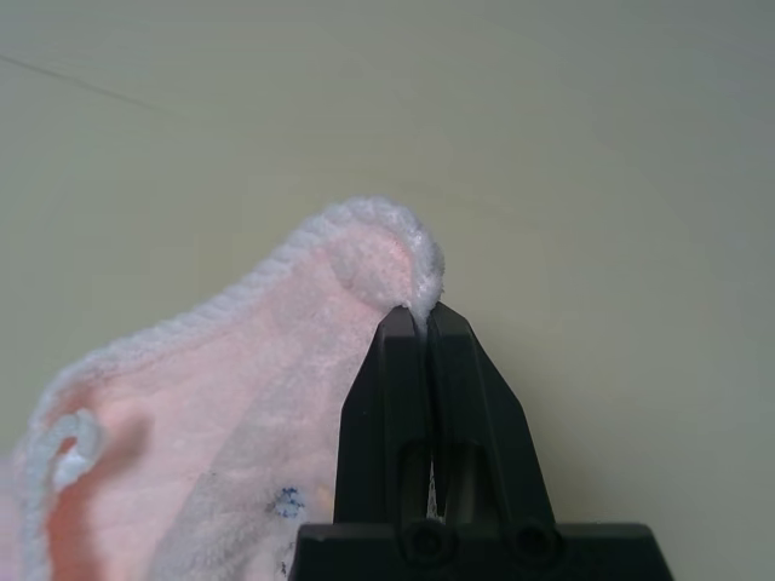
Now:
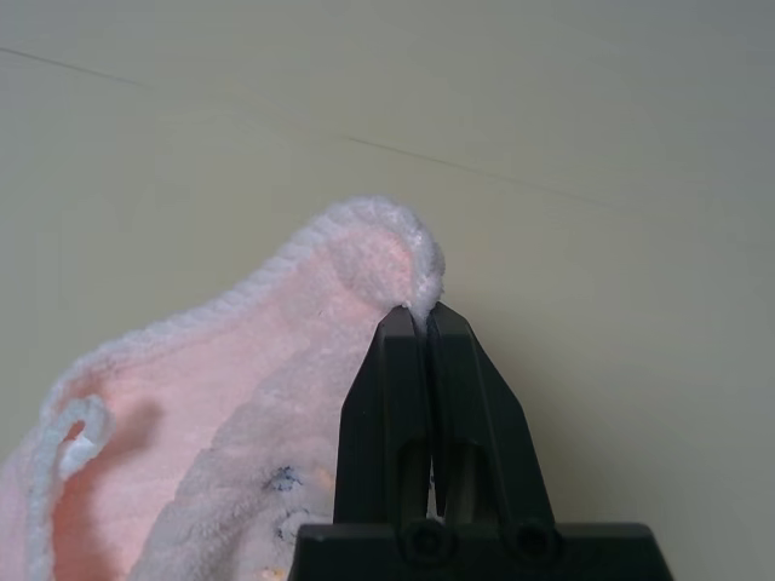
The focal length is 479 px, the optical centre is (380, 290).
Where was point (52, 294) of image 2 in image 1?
[78, 314]
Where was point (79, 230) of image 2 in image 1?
[106, 253]
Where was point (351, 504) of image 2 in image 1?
on the gripper
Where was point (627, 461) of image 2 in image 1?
[624, 501]
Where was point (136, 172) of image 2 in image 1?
[163, 199]
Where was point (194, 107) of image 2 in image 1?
[222, 139]
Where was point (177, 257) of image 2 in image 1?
[200, 283]
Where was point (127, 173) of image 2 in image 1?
[155, 200]
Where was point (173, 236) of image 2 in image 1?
[197, 263]
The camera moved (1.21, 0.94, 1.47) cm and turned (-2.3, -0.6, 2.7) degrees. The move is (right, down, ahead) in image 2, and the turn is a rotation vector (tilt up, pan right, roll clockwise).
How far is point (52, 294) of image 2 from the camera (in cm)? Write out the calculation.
Same point in image 1: (78, 314)
Lens distortion: small
With the camera's turn undone = (78, 314) rotated by (2.3, 0.6, -2.7) degrees = (86, 309)
Shift in x = 86 − 52 = 34 px
Pixels from centre = 86 − 380 = -294 px
Depth = (focal length × move right − pixels from centre × move ahead) / shift = (479 × 1.21 − (-294) × 1.47) / 34 = (579.59 − (-432.18)) / 34 = 1011.77 / 34 = 29.8 cm
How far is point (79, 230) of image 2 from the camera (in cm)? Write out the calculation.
Same point in image 1: (106, 253)
Lens distortion: small
With the camera's turn undone = (106, 253) rotated by (2.3, 0.6, -2.7) degrees = (110, 247)
Shift in x = 110 − 79 = 31 px
Pixels from centre = 110 − 380 = -270 px
Depth = (focal length × move right − pixels from centre × move ahead) / shift = (479 × 1.21 − (-270) × 1.47) / 31 = (579.59 − (-396.9)) / 31 = 976.49 / 31 = 31.5 cm
